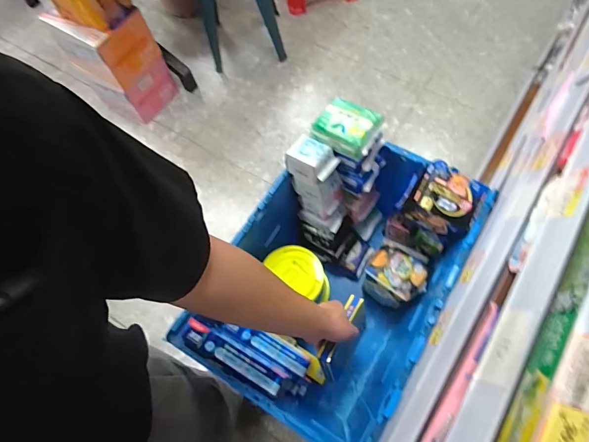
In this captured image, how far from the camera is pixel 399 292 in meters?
0.823

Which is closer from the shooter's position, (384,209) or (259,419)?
(384,209)

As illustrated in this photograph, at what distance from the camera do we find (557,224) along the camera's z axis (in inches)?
14.10

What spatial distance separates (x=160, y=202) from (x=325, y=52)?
6.151 feet

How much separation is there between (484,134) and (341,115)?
128.6 centimetres

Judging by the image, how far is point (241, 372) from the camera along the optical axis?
2.244ft

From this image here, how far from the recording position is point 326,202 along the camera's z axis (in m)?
0.841

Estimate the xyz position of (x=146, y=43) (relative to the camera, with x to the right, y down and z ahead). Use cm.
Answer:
(-63.6, -76.6, 171.1)

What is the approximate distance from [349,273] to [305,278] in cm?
22.6

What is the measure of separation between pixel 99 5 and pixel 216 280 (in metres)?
1.467

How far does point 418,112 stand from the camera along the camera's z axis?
1.797m

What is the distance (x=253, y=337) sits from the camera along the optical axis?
32.05 inches

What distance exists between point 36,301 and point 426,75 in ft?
6.543

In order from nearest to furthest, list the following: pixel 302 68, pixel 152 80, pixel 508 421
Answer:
1. pixel 508 421
2. pixel 152 80
3. pixel 302 68

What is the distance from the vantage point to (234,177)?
177.3 centimetres

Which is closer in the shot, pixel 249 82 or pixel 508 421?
pixel 508 421

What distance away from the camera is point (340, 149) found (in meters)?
0.773

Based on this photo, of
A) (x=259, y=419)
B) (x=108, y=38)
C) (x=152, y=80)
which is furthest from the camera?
(x=152, y=80)

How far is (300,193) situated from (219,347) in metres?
0.368

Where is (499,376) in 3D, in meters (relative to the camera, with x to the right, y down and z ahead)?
(0.170, 0.130, 0.309)

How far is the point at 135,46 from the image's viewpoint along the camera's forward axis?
66.08 inches

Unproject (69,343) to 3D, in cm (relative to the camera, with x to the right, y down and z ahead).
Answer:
(-29.7, 16.3, 53.4)

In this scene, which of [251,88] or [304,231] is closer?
[304,231]
